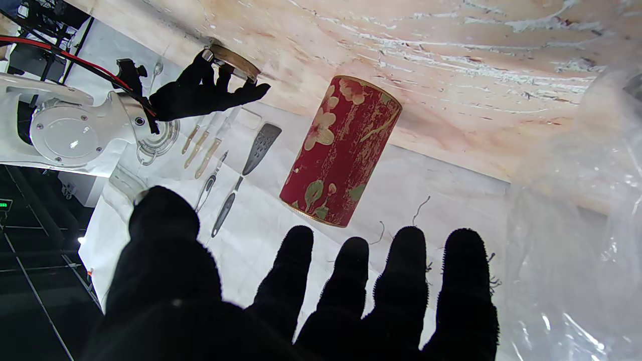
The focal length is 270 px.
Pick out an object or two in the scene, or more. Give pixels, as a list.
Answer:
- clear plastic film [576,225]

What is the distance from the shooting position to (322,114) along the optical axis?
13.07 inches

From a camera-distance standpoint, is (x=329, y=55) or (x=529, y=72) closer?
(x=529, y=72)

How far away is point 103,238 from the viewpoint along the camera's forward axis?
1.09m

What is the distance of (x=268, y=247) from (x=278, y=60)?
45.5cm

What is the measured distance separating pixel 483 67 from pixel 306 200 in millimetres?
213

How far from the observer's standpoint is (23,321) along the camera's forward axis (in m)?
2.40

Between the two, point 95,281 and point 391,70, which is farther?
point 95,281

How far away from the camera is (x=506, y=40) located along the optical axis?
159 mm

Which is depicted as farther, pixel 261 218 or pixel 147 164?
pixel 147 164

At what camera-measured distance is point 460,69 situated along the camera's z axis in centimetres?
20.9

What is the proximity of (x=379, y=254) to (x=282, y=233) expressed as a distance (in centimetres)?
25.1

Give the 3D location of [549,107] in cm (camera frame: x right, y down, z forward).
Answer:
(17.3, -6.1, 20.4)

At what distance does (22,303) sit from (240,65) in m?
3.62

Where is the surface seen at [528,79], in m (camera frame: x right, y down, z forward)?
(0.142, -0.074, 0.184)

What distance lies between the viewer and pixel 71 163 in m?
0.36

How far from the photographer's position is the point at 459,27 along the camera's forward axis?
16.6cm

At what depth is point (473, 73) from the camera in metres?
0.21
